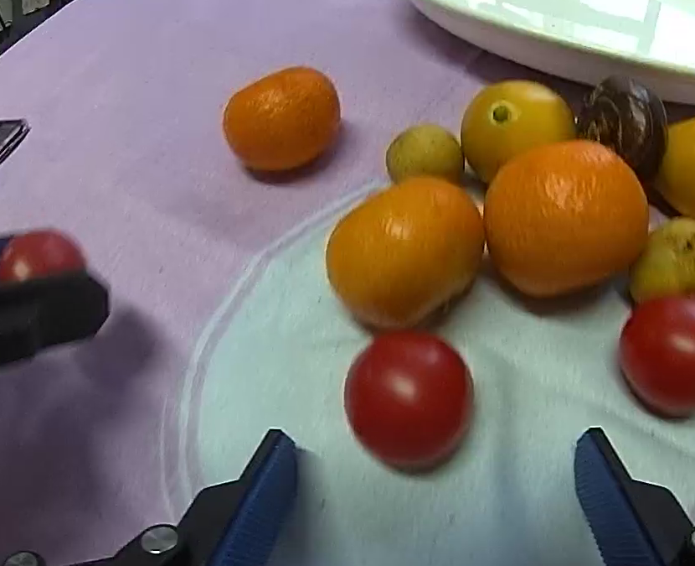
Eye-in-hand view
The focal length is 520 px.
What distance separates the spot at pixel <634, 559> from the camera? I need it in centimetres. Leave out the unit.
6.8

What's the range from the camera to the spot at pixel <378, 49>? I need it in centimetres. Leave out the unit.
24.0

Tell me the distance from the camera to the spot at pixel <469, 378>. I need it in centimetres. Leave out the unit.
11.4

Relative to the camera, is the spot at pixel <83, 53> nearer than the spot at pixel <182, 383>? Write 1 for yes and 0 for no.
0

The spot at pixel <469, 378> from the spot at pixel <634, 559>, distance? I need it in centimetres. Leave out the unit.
5.6

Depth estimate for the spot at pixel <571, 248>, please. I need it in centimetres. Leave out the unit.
11.6

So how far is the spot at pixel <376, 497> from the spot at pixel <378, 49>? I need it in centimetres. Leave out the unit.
20.9

